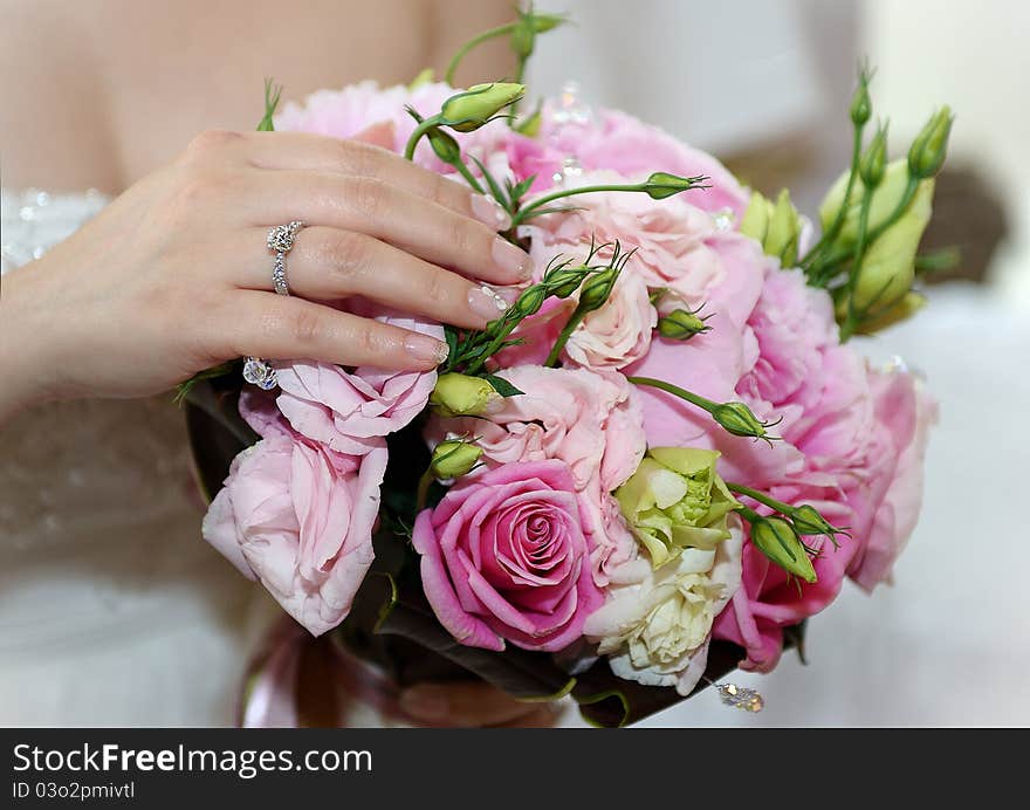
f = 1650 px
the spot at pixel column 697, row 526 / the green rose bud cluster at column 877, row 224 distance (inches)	5.2
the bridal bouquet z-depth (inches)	18.6
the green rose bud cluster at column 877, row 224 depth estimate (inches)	21.2
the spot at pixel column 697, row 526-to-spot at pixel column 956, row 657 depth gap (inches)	8.0
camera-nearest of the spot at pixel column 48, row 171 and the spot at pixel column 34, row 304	spot at pixel column 34, row 304
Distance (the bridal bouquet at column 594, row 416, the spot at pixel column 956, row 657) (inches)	11.0
